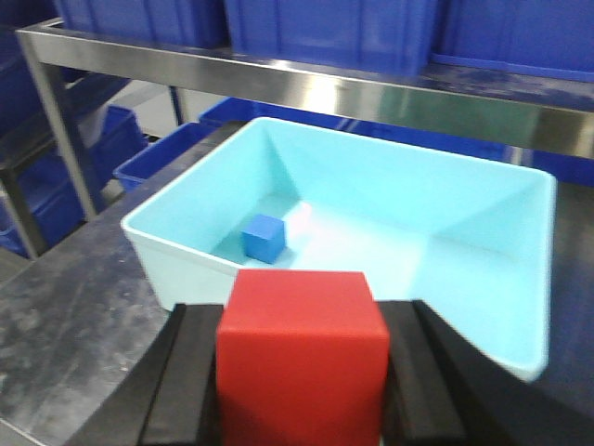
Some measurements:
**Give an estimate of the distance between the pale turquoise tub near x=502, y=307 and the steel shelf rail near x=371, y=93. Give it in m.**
approx. 0.346 m

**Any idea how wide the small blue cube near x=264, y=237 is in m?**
approx. 0.051 m

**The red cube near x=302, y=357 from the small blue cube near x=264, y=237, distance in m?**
approx. 0.383 m

